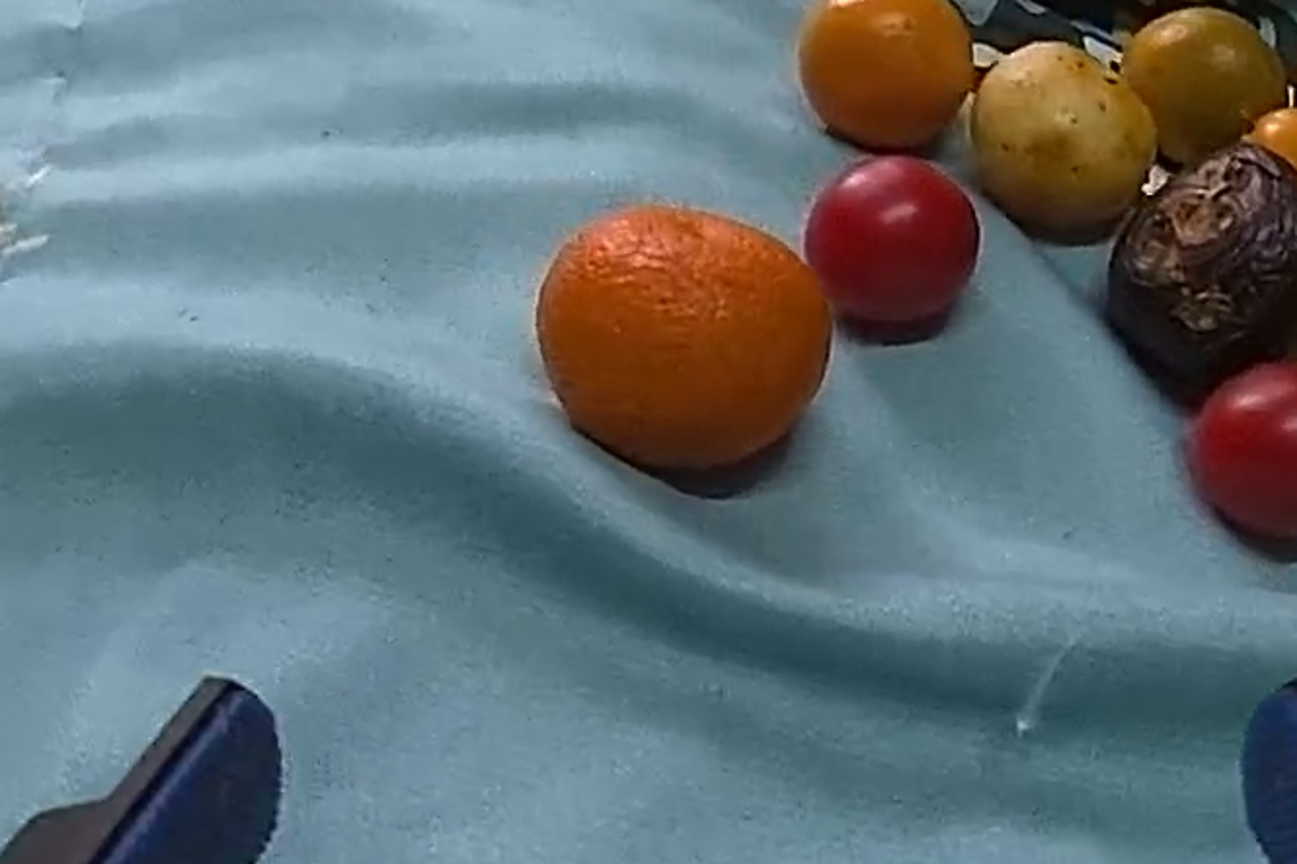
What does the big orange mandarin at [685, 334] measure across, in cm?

4.3 cm

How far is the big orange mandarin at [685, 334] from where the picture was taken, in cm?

16.9 cm

